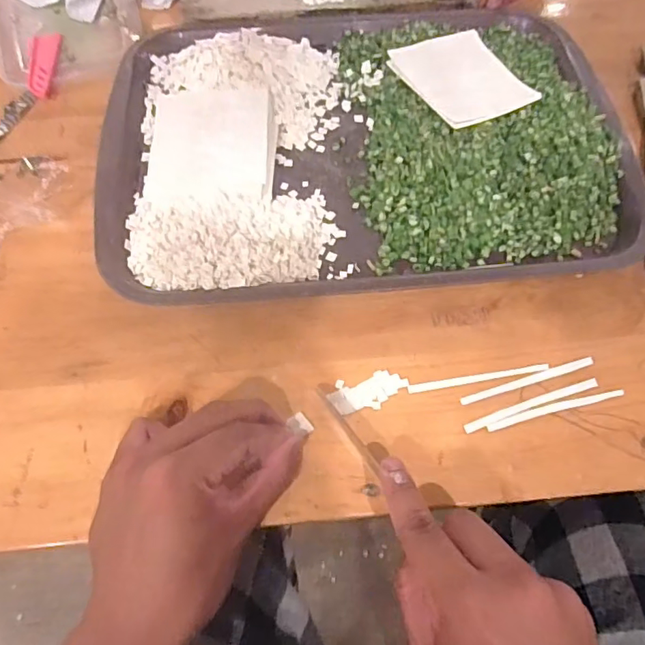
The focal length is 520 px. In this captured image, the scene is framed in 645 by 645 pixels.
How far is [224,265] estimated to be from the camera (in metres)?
0.36

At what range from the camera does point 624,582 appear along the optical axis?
0.39 metres

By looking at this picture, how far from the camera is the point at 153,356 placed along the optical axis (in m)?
0.36

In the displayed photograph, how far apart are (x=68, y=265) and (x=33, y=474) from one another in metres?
0.15

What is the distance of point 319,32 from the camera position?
0.50m

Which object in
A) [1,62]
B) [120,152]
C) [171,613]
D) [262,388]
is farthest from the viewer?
[1,62]

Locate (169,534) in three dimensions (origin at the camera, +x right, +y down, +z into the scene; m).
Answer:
(-0.074, 0.103, 0.253)

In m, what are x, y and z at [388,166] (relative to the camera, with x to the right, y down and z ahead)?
(0.053, -0.124, 0.408)

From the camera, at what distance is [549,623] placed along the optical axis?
21.4 centimetres

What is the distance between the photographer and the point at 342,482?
32.1 cm

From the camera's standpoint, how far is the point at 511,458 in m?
0.32

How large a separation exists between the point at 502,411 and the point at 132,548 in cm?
23.2

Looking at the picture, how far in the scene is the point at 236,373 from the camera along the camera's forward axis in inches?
13.85

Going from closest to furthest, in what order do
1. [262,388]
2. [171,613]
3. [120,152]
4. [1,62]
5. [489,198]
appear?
[171,613]
[262,388]
[489,198]
[120,152]
[1,62]

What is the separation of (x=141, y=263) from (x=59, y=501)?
0.17 meters

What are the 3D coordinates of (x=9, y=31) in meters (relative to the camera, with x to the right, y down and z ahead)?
(-0.308, -0.286, 0.506)

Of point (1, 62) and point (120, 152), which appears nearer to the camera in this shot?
point (120, 152)

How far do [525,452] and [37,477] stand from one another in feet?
1.00

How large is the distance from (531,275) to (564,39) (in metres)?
0.28

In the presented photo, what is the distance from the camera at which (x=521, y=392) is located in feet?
1.13

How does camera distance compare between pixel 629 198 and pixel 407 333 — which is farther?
pixel 629 198

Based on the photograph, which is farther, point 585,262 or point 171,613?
point 585,262

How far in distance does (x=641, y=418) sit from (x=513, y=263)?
0.13 m
